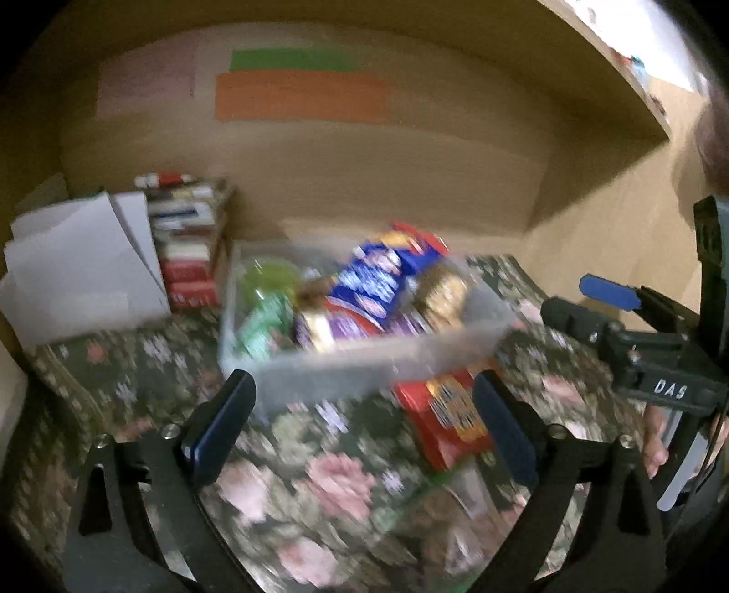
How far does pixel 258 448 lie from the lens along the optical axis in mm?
183

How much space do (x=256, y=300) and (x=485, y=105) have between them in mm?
384

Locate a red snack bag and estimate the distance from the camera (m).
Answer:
[451,415], 0.207 m

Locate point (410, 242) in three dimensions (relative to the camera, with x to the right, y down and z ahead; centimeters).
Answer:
(3.9, -4.4, 22.7)

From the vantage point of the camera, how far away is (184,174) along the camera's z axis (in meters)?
0.270

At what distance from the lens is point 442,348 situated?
0.730 feet

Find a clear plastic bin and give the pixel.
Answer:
(364, 365)

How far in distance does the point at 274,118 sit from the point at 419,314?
27.6 centimetres

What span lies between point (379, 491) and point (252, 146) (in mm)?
366

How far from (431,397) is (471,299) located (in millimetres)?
127

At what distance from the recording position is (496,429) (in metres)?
0.082

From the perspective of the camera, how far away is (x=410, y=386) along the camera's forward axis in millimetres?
236

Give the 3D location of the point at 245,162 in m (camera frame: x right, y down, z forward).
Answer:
(-0.143, -0.160, 0.290)

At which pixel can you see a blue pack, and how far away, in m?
(378, 278), 0.221 m

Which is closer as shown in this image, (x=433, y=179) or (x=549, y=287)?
(x=433, y=179)

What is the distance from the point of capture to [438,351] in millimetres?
224

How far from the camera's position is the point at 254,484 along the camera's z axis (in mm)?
157

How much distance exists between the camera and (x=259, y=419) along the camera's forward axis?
8.02 inches

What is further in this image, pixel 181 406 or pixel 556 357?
pixel 556 357

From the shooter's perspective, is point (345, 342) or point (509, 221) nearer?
point (345, 342)
